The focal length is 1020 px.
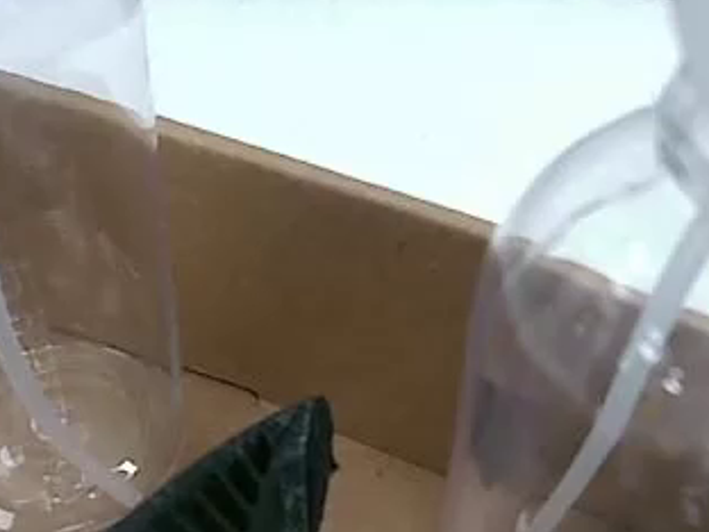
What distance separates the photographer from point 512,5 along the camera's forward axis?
296 millimetres

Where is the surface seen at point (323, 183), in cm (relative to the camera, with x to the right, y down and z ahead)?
(-0.4, -1.2, 15.2)

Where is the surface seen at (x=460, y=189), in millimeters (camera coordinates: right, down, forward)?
(24, -17, 234)

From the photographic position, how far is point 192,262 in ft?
0.57

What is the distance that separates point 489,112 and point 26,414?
13.7 centimetres

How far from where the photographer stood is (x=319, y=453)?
12.7 centimetres

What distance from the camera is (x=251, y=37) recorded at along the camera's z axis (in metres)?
0.28

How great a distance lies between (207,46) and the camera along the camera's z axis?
27.2cm

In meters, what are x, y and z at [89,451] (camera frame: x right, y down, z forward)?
(-0.045, 0.031, 0.176)

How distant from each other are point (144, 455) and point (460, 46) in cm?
15.3

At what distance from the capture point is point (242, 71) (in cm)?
26.5

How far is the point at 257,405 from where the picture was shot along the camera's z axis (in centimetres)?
18.6

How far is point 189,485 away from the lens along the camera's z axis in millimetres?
110

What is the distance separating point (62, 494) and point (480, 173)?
119mm

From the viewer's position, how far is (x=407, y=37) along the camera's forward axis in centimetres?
28.2
